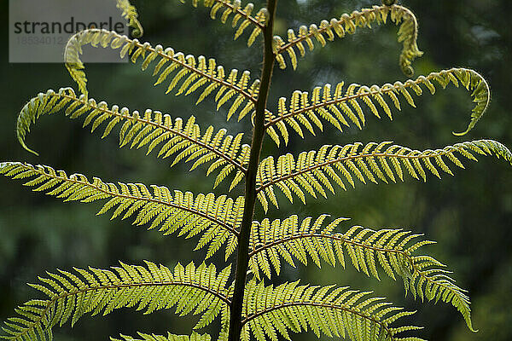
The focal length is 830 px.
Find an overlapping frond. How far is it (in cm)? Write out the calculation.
Location: (146, 132)
Edges: (26, 103), (248, 158)
Apparent span = sqrt((248 - 26)**2 + (158 - 103)**2) = 229 px
True span ~ 28.3 cm
Depth = focal length * true span / apparent span = 830 * 28.3 / 229 = 102.6 cm
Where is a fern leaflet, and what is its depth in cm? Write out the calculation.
Location: (361, 165)
Edges: (258, 181), (504, 147)
Apparent span = sqrt((504 - 258)**2 + (181 - 147)**2) = 248 px
True span ~ 31.2 cm
Depth = focal length * true span / apparent span = 830 * 31.2 / 248 = 104.4 cm
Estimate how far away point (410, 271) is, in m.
1.053
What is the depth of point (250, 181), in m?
1.002
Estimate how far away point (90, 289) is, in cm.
106.6
